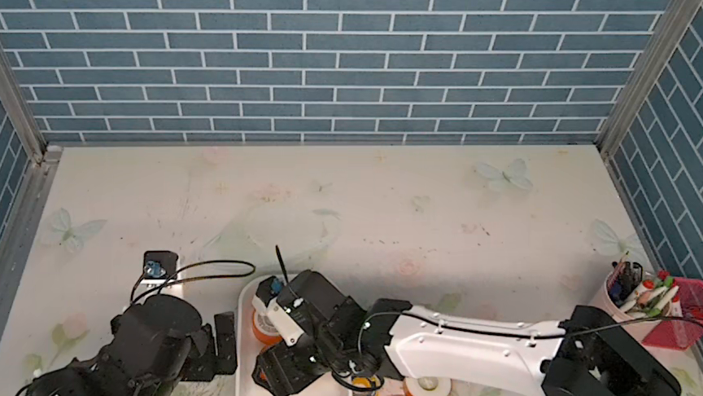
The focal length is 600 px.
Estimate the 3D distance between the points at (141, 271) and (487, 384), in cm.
35.7
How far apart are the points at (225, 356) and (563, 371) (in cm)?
35.0
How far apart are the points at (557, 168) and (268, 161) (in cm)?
59.1
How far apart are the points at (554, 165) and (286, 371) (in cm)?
76.5
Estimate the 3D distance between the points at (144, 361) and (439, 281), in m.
0.636
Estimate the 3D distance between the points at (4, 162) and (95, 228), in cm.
23.7
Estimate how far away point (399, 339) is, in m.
0.616
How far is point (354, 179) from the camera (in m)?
1.179
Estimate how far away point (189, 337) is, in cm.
54.6
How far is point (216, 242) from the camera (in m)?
1.081
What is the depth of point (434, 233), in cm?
110.8
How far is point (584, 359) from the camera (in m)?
0.531
